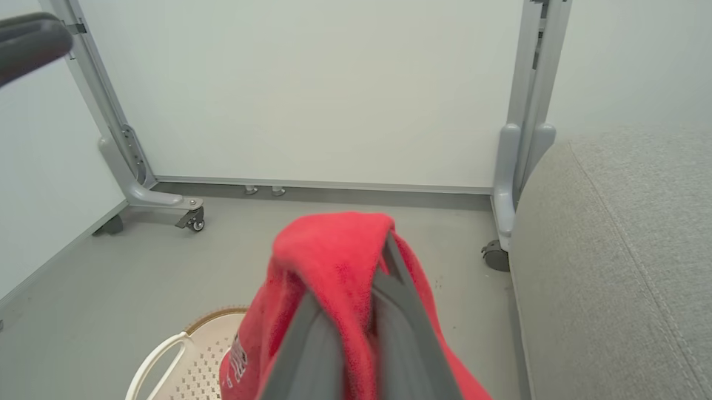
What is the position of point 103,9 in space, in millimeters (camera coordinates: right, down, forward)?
(-575, -435, 788)

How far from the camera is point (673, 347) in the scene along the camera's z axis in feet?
0.788

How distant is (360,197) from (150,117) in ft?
1.949

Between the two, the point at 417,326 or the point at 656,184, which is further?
the point at 656,184

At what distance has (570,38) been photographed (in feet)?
2.153

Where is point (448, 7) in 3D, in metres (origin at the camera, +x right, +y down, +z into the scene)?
(0.170, -0.357, 0.668)

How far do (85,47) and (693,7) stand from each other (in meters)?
1.234

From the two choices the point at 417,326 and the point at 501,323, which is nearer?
the point at 417,326

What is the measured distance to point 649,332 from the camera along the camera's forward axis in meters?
0.258

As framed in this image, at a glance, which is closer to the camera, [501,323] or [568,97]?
[501,323]

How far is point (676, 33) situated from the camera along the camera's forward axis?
0.617 metres

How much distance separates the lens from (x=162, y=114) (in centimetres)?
91.6

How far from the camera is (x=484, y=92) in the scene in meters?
0.740

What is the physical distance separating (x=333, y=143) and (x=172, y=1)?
462 mm

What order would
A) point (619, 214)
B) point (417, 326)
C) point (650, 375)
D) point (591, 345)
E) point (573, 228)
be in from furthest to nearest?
point (573, 228) > point (619, 214) > point (591, 345) > point (650, 375) > point (417, 326)

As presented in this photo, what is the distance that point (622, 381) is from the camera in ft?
0.849

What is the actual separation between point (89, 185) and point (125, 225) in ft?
0.632

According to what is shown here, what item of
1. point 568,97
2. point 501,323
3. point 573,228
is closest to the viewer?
point 573,228

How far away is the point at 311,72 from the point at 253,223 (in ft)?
1.353

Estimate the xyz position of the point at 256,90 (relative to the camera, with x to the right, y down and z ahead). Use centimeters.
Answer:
(-23.1, -25.4, 83.2)

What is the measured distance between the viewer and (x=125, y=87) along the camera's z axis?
89.2 cm

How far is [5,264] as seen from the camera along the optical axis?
658 millimetres

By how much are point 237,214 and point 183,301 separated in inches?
11.58
